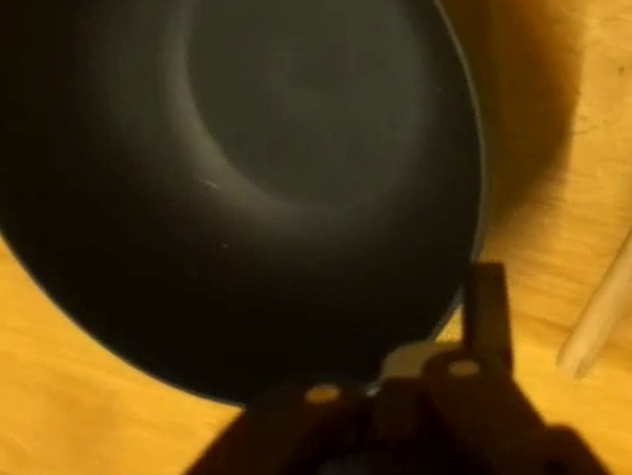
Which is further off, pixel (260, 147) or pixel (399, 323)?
pixel (260, 147)
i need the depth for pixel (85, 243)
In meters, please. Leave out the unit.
0.320
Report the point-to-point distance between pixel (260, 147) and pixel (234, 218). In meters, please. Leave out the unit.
0.028
